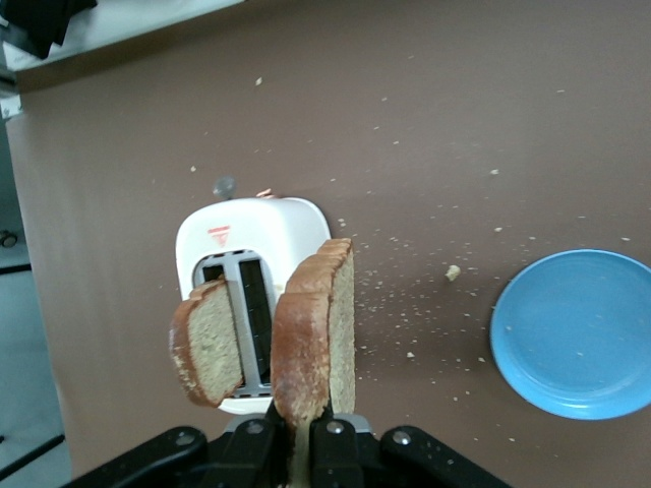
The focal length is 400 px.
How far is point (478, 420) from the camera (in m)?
0.50
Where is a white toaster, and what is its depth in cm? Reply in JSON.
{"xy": [296, 220], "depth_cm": 41.7}
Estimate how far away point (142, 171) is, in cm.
59.3
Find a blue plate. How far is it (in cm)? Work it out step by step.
Position in the image: (578, 332)
Edge pixels: (570, 250), (570, 418)
Size in pixels = 418 − 250 = 168 px
True size ≈ 19.7 cm
Depth = focal length × true size / size in pixels = 400 × 19.7 / 168 = 46.9 cm
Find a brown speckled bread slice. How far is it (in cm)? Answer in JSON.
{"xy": [317, 323], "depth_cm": 12.6}
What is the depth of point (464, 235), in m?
0.49
